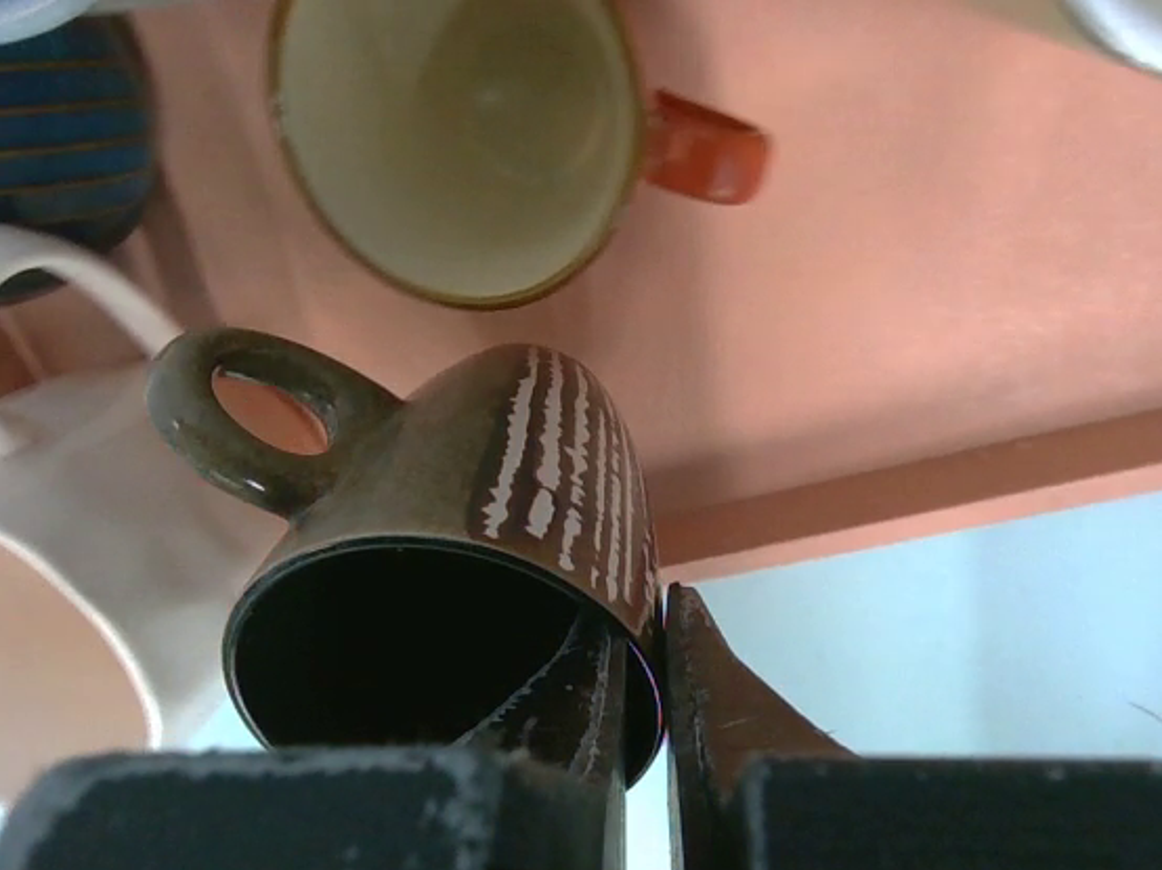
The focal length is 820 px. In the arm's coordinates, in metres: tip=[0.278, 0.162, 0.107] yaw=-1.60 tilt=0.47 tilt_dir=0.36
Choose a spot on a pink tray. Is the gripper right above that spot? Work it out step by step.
Pink tray: pixel (1012, 284)
Where the gripper would land: (710, 443)
Gap right in the picture ≈ 0.070 m
Gap up in the picture ≈ 0.044 m
Picture right, in the arm's axes = (cos(yaw), sin(yaw)) = (cos(-1.60), sin(-1.60)) = (-0.029, -1.000)
Picture up, in the arm's axes = (-sin(yaw), cos(yaw)) = (1.000, -0.029)
Move = gap right * picture right + gap up * picture up = 0.070 * (-0.029, -1.000) + 0.044 * (1.000, -0.029) = (0.042, -0.071) m
Target = tip + move = (0.278, 0.162) + (0.042, -0.071) = (0.320, 0.091) m
Length of the move = sqrt(0.042^2 + (-0.071)^2) = 0.082 m
Lined up (within 0.02 m)? 0.082 >= 0.02, so no
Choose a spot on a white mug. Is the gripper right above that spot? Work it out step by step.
White mug: pixel (116, 560)
Where the gripper would land: (710, 443)
Gap right in the picture ≈ -0.103 m
Gap up in the picture ≈ 0.004 m
Picture right, in the arm's axes = (cos(yaw), sin(yaw)) = (cos(-1.60), sin(-1.60)) = (-0.029, -1.000)
Picture up, in the arm's axes = (-sin(yaw), cos(yaw)) = (1.000, -0.029)
Move = gap right * picture right + gap up * picture up = -0.103 * (-0.029, -1.000) + 0.004 * (1.000, -0.029) = (0.007, 0.103) m
Target = tip + move = (0.278, 0.162) + (0.007, 0.103) = (0.285, 0.265) m
Length of the move = sqrt(0.007^2 + 0.103^2) = 0.103 m
Lined up (within 0.02 m)? 0.103 >= 0.02, so no
